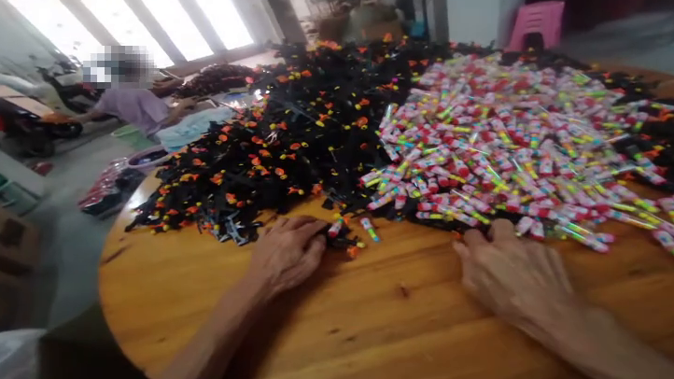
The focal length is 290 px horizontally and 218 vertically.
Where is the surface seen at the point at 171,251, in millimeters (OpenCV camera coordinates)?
(-271, 131, 522)

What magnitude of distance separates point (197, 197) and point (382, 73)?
1.519 feet

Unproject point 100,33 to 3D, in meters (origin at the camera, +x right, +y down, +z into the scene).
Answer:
(-4.803, -4.255, 5.851)

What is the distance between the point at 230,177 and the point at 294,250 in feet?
0.87

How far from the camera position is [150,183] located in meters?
0.77

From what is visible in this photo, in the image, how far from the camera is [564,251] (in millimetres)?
325

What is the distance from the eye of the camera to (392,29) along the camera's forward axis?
3971 mm

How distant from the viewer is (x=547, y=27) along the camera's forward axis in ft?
7.26

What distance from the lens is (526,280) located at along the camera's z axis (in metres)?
0.25

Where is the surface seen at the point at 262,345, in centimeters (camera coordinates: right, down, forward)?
(-7.4, 20.9, 33.3)

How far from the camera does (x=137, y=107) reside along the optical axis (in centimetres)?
195.2

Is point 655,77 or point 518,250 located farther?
point 655,77

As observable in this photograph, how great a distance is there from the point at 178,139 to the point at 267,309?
1520mm

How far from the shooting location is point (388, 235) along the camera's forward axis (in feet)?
1.35

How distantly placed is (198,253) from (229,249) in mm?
54

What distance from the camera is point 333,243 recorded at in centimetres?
42.5

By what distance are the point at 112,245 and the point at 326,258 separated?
1.436ft

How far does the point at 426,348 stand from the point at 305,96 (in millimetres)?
458

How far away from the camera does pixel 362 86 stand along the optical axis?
1.485 feet
